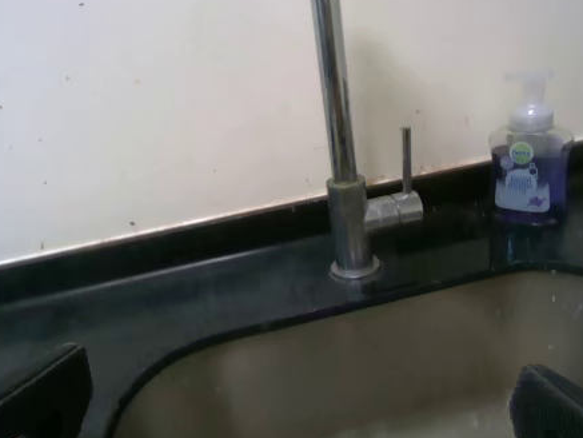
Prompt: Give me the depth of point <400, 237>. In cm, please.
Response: 50.0 centimeters

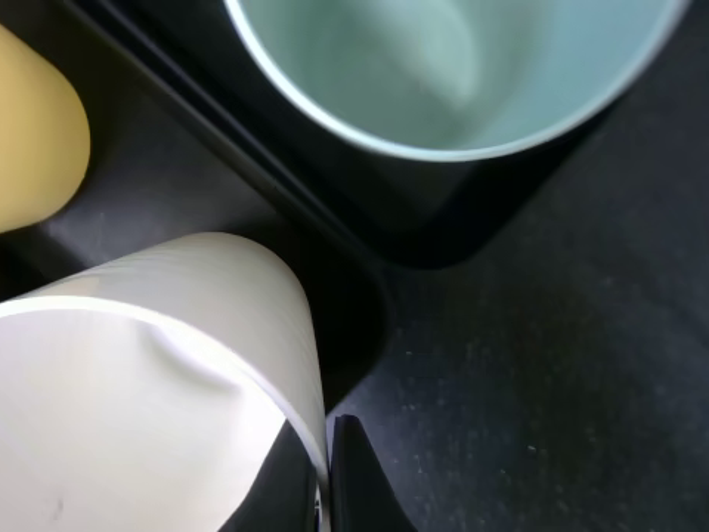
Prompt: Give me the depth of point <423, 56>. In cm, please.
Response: 15.5 centimeters

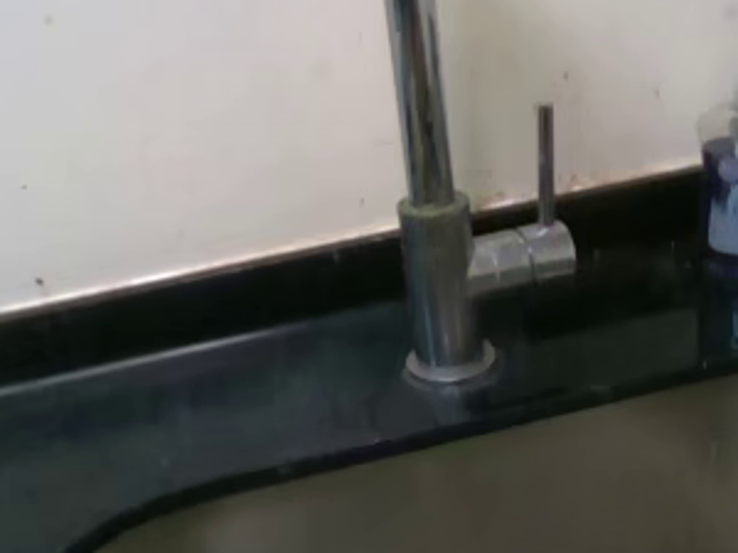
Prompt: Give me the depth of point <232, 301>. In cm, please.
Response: 50.9 centimeters

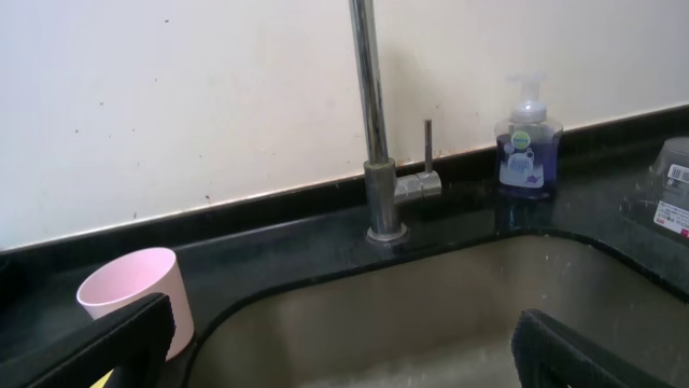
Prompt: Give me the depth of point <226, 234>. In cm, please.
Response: 50.7 centimeters

